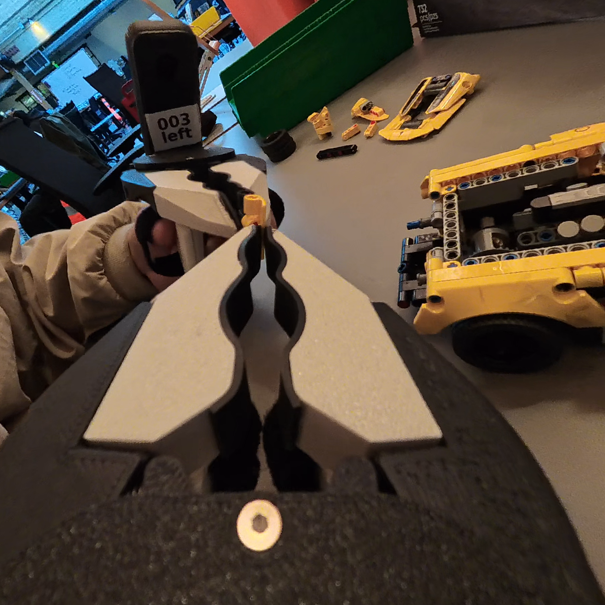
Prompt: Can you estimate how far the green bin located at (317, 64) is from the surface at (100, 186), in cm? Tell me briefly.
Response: The distance from the surface at (100, 186) to the green bin located at (317, 64) is 83.3 centimeters.

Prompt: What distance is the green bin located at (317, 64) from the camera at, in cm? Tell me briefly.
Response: The depth of the green bin located at (317, 64) is 51.0 centimeters.

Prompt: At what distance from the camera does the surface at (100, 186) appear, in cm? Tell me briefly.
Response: Looking through the camera, the surface at (100, 186) is about 104.1 centimeters away.

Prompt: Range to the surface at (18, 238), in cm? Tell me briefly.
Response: The surface at (18, 238) has a depth from the camera of 37.5 centimeters.

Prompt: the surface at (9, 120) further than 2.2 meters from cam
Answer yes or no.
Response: No

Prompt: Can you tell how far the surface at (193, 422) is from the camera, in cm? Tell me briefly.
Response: The depth of the surface at (193, 422) is 6.7 centimeters.

